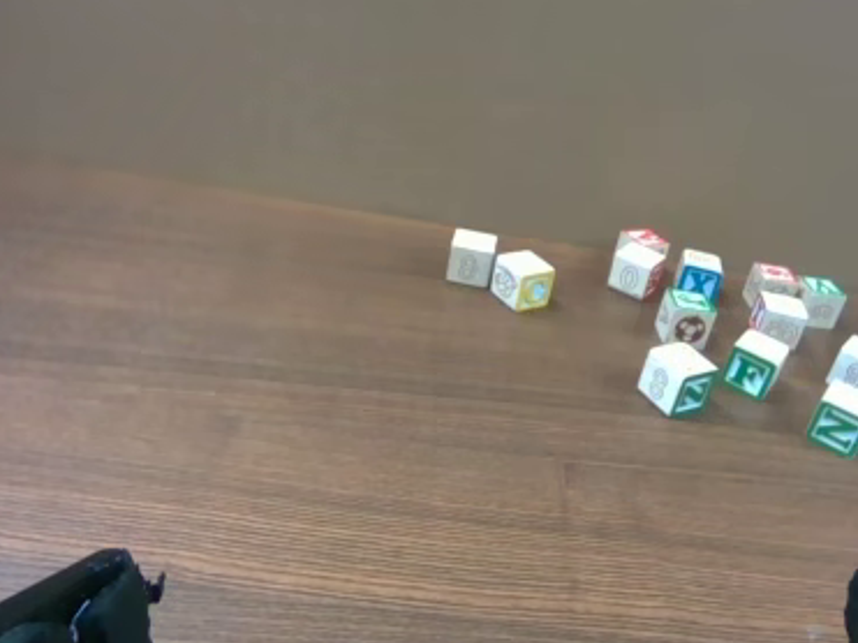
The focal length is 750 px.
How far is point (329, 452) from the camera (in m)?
0.364
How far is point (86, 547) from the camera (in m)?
0.292
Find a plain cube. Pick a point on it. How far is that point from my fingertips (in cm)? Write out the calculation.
Where the fingertips would meet: at (508, 589), depth ≈ 9.5 cm
Plain cube: at (678, 375), depth ≈ 43.7 cm
Ahead = object depth − fingertip depth = 43.7 − 9.5 = 34.2 cm
Right of the fingertips ≈ 9.6 cm
Down from the fingertips ≈ -0.3 cm
Total distance = √(ahead² + right² + down²) = √(34.2² + 9.6² + (-0.3)²) = 35.5 cm
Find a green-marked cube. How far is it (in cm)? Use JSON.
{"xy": [847, 410], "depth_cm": 43.4}
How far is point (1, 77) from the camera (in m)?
0.567
